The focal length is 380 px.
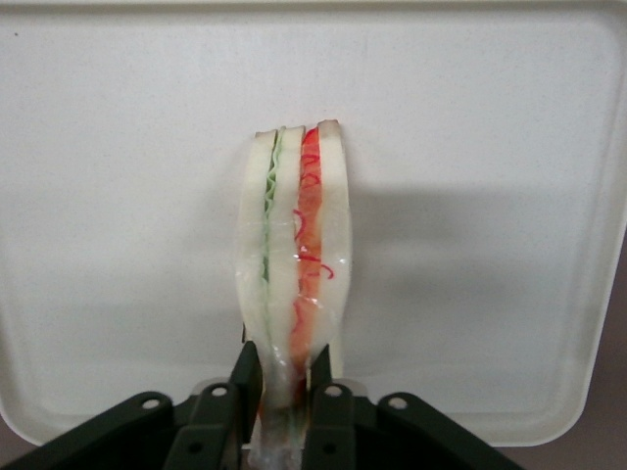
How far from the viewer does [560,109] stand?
0.668 ft

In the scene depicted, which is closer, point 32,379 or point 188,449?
point 188,449

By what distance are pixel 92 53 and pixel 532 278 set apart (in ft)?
0.913

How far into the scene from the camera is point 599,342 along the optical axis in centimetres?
24.4

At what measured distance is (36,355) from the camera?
247 mm

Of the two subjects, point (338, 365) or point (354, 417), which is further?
point (338, 365)

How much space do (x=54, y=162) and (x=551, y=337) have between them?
0.318 m

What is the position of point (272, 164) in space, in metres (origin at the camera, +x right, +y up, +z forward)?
(-0.021, 0.036, 0.182)

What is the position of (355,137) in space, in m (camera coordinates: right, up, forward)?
(0.021, 0.056, 0.208)

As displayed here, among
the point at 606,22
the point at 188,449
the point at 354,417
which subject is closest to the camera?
the point at 188,449

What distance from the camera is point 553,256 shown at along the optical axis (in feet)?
0.746

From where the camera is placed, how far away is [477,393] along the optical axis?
255 mm

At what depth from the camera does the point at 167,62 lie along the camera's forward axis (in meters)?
0.197

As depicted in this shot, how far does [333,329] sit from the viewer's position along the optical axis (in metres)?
0.146

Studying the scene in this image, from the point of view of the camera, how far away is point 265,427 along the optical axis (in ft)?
0.443

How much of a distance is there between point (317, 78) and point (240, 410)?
162 mm

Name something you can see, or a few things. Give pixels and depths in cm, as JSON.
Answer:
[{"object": "sandwich", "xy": [295, 275], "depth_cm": 15.0}]

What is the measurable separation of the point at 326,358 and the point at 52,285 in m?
0.191
